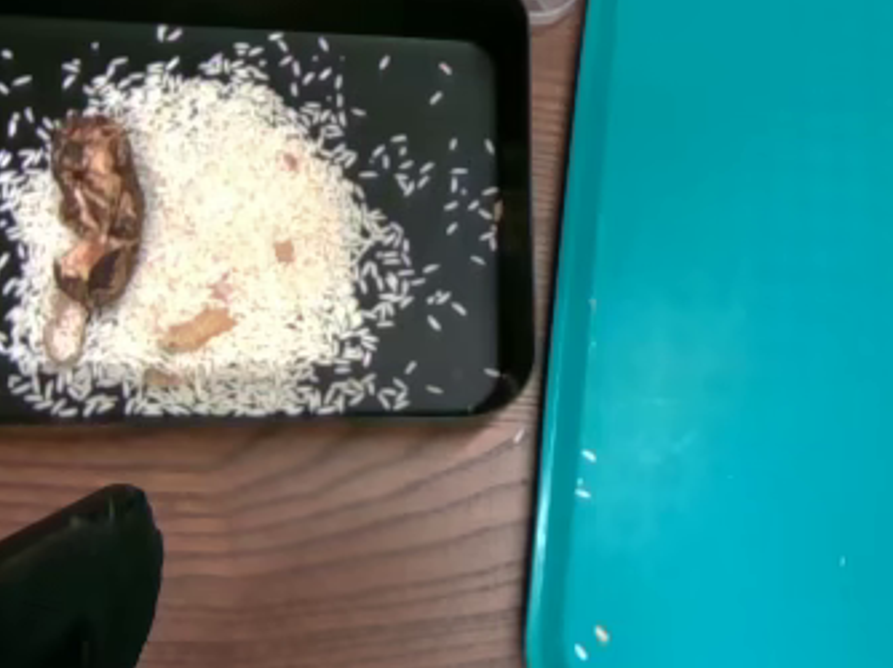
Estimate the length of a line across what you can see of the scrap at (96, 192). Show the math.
Physical span ≈ 7.6 cm
Opposite edges: (93, 314), (99, 114)
Apparent span = √((99 − 93)² + (314 − 114)²) = 200 px
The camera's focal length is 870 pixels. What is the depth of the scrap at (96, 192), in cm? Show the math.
Depth = focal length × physical span / apparent span = 870 × 7.6 / 200 = 33.1 cm
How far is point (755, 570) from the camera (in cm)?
33.4
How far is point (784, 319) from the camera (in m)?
0.37
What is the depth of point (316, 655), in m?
0.30
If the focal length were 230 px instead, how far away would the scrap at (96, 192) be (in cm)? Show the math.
Depth = focal length × physical span / apparent span = 230 × 7.6 / 200 = 8.7 cm
